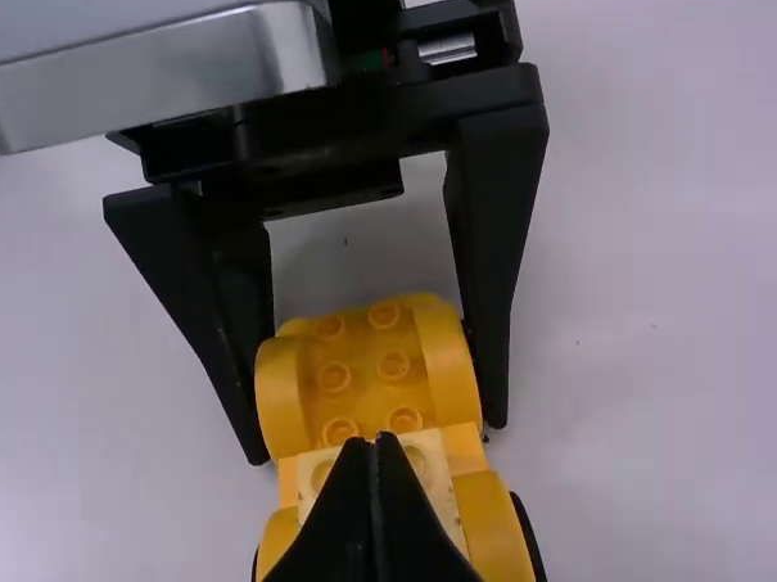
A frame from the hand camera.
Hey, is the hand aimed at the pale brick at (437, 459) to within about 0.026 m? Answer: yes
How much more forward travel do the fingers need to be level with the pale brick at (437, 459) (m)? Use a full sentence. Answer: In the gripper's forward direction, the gap from the tips to the pale brick at (437, 459) measures 0.008 m.
